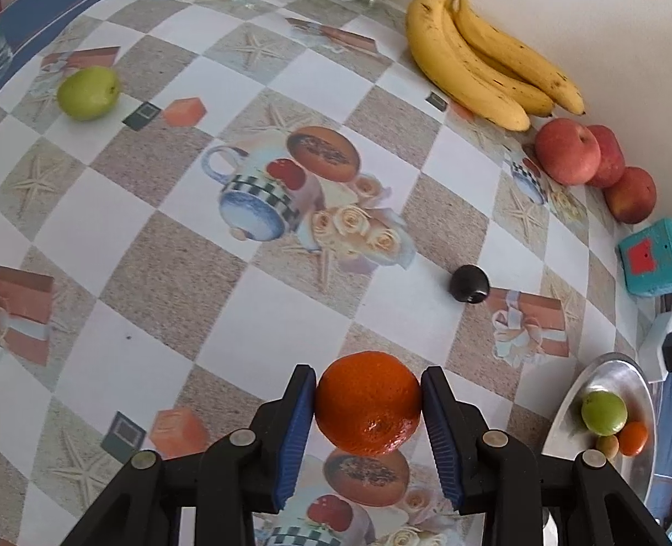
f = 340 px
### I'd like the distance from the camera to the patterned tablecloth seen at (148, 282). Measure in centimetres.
16.4cm

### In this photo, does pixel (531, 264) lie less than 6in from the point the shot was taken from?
no

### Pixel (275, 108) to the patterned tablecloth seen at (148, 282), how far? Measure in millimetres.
145mm

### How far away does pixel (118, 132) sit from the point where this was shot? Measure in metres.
0.182m

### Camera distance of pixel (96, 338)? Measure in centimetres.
14.6cm

